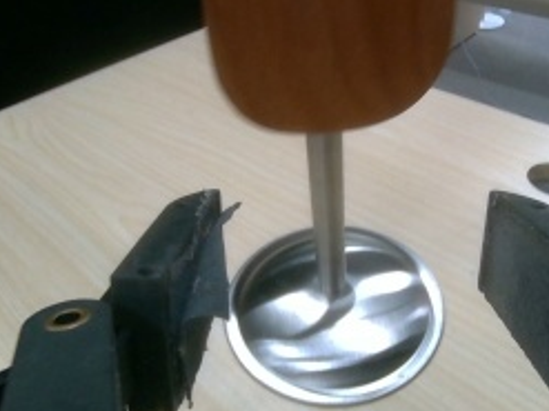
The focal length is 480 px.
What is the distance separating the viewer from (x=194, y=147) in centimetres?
47.9

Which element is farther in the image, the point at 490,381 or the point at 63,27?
the point at 63,27

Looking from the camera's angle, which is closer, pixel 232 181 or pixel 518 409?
pixel 518 409

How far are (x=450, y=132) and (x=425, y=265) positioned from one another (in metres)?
0.182

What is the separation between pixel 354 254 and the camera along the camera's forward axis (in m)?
0.352

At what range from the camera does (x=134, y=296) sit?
0.070 metres

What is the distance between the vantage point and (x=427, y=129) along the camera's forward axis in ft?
1.535

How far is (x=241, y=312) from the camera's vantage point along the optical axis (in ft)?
1.068

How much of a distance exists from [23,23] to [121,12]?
0.217 meters

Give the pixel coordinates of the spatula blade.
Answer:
(330,18)

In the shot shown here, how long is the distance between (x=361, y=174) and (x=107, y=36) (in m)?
0.844

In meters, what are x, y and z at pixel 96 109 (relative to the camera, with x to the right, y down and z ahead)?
(-0.197, -0.107, 0.549)

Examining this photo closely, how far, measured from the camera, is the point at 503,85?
162.4 cm

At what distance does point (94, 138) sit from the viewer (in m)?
0.505

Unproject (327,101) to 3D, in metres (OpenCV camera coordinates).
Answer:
(0.021, -0.040, 0.183)

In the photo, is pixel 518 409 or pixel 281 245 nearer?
pixel 518 409

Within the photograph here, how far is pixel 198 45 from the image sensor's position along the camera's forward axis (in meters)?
0.658

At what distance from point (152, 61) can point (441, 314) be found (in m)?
0.493
